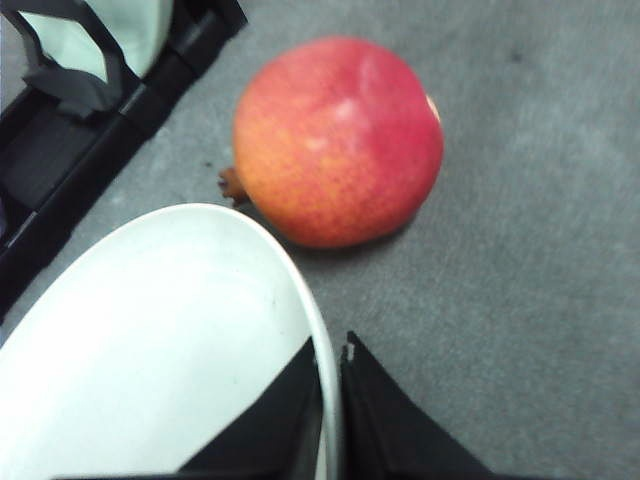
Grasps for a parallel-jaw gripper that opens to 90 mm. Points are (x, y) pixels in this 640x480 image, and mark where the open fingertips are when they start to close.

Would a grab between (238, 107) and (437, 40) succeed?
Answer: No

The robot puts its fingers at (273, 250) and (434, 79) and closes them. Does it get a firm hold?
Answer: Yes

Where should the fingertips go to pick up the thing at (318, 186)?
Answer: [[236, 204], [454, 100]]

